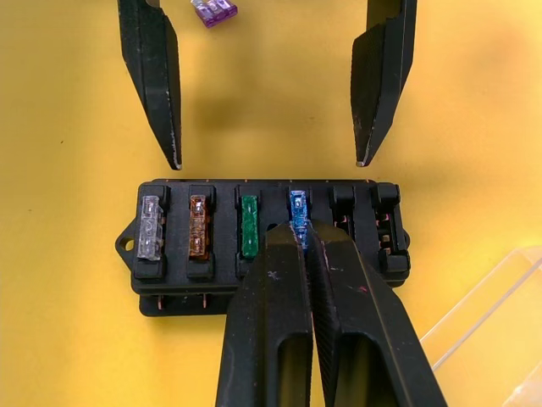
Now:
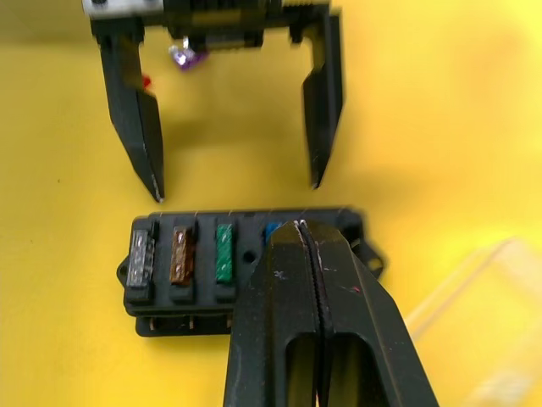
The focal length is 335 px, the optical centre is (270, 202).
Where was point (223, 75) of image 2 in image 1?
[251, 37]
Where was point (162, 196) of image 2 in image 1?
[179, 161]
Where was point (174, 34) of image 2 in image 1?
out of view
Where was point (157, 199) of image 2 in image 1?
[173, 165]
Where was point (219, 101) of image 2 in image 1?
[246, 66]
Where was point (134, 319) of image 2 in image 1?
[138, 297]
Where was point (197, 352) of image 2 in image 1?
[211, 338]
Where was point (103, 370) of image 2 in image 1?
[106, 351]
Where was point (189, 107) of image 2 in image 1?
[212, 68]
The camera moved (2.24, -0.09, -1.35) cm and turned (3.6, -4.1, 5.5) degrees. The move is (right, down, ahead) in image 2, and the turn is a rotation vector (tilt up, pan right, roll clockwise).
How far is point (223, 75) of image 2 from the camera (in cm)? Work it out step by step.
Same point in image 1: (251, 37)
Lens distortion: small
Corrected for the turn = (251, 37) rotated by (-3.6, 4.1, -5.5) degrees = (261, 64)
Parallax in x = 261 - 223 = 38 px
Pixels from centre = 261 - 270 = -9 px
Depth = (focal length * move right - pixels from centre * move ahead) / parallax = (335 * 2.24 - (-9) * (-1.35)) / 38 = (750.4 - 12.15) / 38 = 738.25 / 38 = 19.4 cm
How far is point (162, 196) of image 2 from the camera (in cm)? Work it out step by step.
Same point in image 1: (179, 161)
Lens distortion: small
Corrected for the turn = (179, 161) rotated by (-3.6, 4.1, -5.5) degrees = (202, 190)
Parallax in x = 202 - 162 = 40 px
Pixels from centre = 202 - 270 = -68 px
Depth = (focal length * move right - pixels from centre * move ahead) / parallax = (335 * 2.24 - (-68) * (-1.35)) / 40 = (750.4 - 91.8) / 40 = 658.6 / 40 = 16.5 cm
